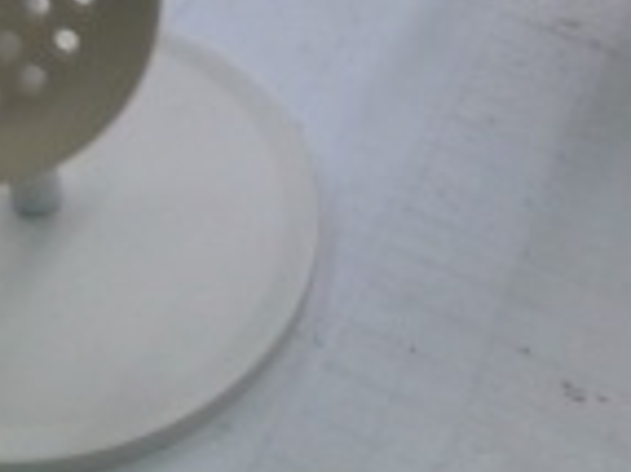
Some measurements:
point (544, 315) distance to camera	36.0 centimetres.
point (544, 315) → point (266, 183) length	11.3 centimetres.
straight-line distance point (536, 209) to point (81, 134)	21.3 centimetres.
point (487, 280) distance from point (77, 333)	15.3 centimetres.
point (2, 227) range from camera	33.3 centimetres.
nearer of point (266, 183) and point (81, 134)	Point (81, 134).
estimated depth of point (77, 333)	31.1 centimetres.
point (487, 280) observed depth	36.6 centimetres.
